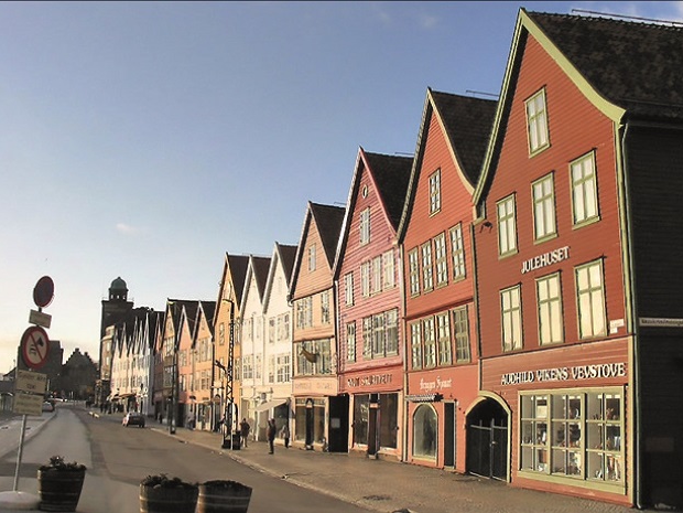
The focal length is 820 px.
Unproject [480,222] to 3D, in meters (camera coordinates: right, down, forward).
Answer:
(4.59, -1.13, 27.19)

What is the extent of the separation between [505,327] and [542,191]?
4.51m

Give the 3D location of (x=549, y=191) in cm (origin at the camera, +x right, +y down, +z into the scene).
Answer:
(584, -183, 2323)

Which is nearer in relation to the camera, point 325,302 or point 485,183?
point 485,183

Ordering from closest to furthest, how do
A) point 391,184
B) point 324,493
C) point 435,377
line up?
1. point 324,493
2. point 435,377
3. point 391,184

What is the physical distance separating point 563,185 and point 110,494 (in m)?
14.1

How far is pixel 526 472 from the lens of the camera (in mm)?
23664

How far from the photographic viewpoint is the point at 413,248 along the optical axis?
34.3 meters

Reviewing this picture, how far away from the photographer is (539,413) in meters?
23.3

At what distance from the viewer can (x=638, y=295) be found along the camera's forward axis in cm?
1924

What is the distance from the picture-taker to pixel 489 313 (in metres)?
26.4

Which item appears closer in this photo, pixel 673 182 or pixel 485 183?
pixel 673 182

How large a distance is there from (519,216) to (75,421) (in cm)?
6317

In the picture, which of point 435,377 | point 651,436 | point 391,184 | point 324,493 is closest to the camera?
point 651,436

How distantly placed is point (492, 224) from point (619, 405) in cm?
837

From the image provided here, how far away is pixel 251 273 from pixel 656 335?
4418 cm

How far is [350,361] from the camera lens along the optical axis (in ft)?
135

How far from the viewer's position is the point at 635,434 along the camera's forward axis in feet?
61.8

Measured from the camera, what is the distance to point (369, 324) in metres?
39.4

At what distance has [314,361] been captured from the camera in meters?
46.2

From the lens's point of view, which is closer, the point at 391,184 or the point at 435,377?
the point at 435,377

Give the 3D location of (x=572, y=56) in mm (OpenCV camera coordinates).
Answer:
(6215, -5369, 22236)

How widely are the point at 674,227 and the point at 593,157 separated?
274 centimetres
